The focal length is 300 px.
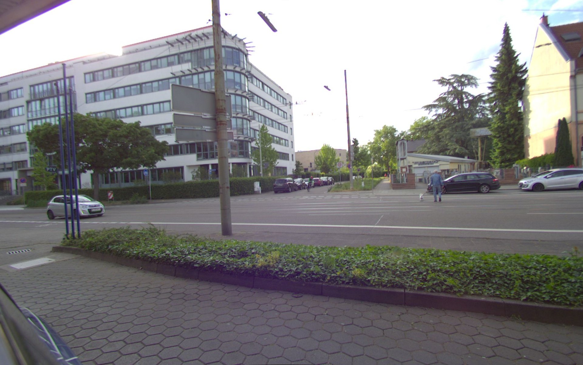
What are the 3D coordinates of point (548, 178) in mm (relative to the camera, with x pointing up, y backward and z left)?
(203, -21021, -18126)

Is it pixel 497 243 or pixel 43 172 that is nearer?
pixel 497 243

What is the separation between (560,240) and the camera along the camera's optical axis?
6693 millimetres

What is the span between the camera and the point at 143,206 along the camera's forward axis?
91.8 feet

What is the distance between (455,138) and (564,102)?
41.7m

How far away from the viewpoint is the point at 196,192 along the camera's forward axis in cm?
3247

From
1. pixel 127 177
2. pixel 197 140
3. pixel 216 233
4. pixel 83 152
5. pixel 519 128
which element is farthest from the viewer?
pixel 127 177

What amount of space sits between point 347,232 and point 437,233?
8.41 feet

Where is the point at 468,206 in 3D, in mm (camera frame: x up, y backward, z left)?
(-1103, -13768, -8245)

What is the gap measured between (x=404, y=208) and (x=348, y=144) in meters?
16.8

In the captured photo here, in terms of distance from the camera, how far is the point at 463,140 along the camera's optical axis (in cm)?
7588

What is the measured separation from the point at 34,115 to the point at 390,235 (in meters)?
72.3

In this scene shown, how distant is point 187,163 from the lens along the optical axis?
139 feet

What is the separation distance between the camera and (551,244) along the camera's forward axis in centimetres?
642

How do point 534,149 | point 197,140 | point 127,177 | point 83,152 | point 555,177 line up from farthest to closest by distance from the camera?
point 127,177
point 534,149
point 83,152
point 555,177
point 197,140

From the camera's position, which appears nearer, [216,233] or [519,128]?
[216,233]

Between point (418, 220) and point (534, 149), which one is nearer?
point (418, 220)

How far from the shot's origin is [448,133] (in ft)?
223

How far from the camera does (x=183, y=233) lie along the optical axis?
10708 millimetres

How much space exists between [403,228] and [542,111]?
3366cm

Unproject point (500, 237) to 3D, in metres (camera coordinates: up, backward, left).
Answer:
(-1.42, -7.88, -5.55)

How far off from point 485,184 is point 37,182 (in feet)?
175

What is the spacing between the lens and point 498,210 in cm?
1196
